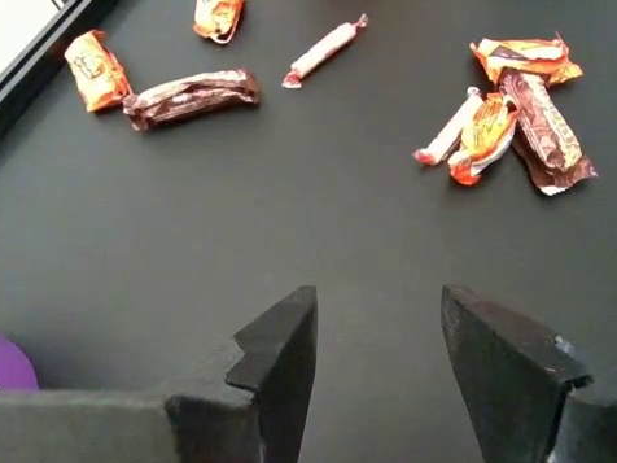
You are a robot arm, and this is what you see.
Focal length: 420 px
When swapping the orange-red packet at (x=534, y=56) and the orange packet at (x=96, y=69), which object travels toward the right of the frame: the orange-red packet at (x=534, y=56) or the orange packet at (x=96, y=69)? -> the orange packet
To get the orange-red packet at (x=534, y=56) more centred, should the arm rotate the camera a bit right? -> yes
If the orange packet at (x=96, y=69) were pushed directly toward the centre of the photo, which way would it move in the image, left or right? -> right
